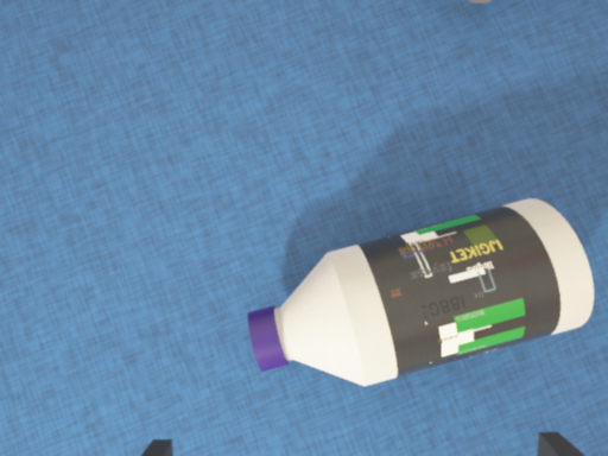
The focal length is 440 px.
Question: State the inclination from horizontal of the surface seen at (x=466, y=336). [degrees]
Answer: 33°

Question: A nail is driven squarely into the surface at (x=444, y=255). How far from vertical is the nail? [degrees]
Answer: 33°

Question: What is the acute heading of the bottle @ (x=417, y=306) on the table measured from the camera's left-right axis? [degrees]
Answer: 15°

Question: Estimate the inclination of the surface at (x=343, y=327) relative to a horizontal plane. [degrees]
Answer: 34°

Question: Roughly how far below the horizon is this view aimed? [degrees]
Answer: 84°

